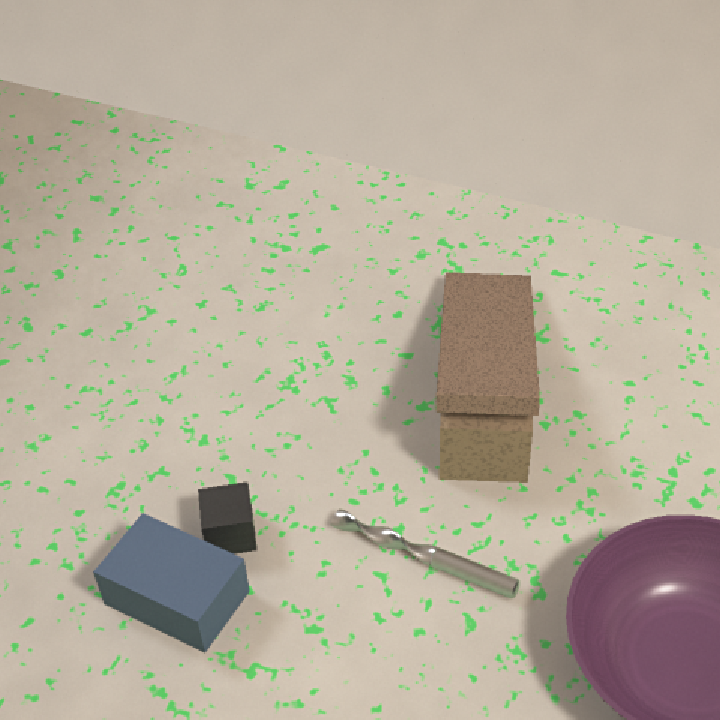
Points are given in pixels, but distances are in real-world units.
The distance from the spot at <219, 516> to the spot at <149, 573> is 5.3 centimetres.
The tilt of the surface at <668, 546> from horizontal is 55°.
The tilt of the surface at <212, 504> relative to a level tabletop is 0°.
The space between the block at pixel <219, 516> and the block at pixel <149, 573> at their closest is 0.8 centimetres.
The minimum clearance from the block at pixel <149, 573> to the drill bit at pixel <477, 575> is 6.1 centimetres.
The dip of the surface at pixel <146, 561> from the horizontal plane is 0°.
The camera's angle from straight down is 43°.
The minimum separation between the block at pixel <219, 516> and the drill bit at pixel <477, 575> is 4.4 centimetres.
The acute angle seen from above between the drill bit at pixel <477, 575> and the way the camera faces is 60°.
